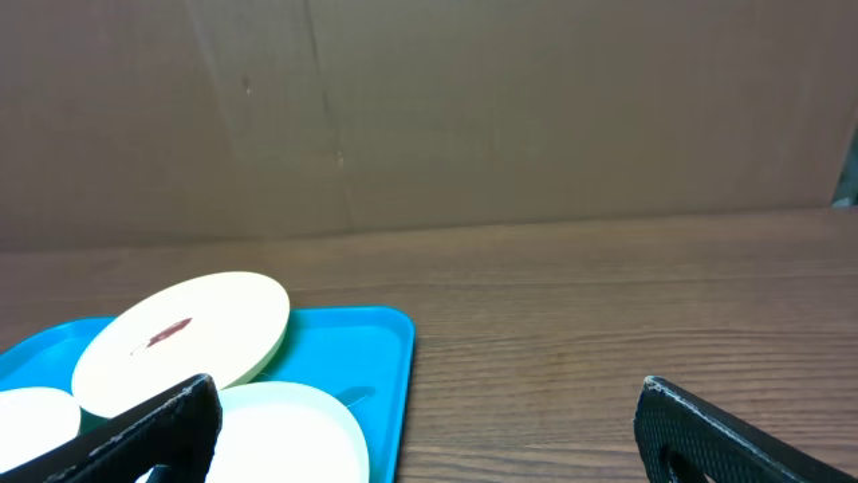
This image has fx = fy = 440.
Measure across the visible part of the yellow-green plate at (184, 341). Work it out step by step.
Physical size ≈ 18.5 cm
Edges: (75, 367), (288, 312)
Apparent size = √((288 − 75)² + (367 − 312)²) = 220 px
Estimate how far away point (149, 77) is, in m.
0.574
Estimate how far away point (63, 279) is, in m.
0.616
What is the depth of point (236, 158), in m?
0.613
